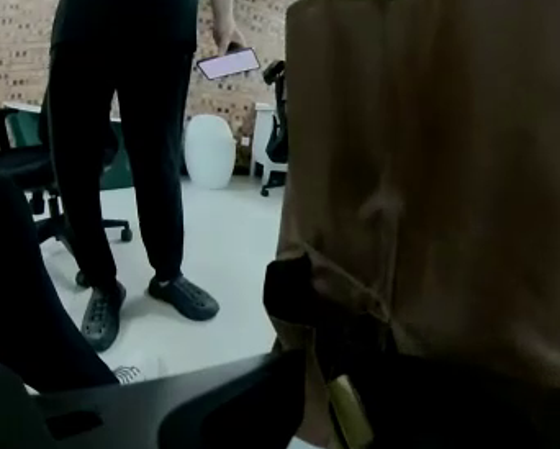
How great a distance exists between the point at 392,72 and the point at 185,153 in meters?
2.752

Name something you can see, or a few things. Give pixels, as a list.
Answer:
- brown pocket [550, 141]

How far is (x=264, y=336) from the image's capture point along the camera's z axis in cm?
84.8

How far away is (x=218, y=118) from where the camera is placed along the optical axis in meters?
2.532

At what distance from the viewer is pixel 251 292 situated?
108.5cm

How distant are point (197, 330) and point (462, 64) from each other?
97.3 cm

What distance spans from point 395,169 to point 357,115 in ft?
0.123

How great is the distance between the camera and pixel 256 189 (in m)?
2.651

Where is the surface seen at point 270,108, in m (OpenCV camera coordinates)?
(-0.145, -1.311, 2.748)

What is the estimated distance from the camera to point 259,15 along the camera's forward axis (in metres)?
2.417

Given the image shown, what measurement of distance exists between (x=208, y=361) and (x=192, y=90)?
2758 millimetres

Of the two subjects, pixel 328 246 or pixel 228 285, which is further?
pixel 228 285

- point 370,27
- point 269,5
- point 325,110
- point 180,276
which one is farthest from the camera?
point 269,5

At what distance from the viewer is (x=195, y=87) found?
2.615 m

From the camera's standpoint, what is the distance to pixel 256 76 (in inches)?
108.28

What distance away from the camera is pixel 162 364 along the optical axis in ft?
2.326

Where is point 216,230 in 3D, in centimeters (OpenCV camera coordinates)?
(-41.4, 3.7, 167.0)

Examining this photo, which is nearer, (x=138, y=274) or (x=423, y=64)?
(x=423, y=64)
